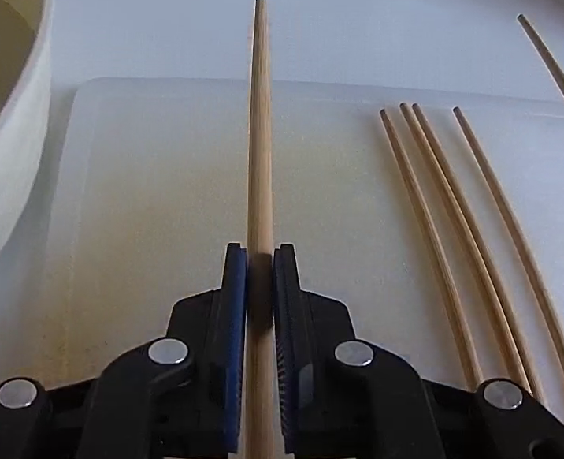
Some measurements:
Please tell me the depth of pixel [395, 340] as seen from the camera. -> Estimated at 19.7 cm.
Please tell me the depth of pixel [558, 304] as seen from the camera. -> Estimated at 21.8 cm.
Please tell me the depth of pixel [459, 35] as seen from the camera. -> Estimated at 32.7 cm.
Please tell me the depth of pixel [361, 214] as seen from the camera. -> Estimated at 22.4 cm.
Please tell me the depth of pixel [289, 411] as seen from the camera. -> Estimated at 7.6 cm.
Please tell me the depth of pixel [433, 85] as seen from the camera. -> Estimated at 29.0 cm.
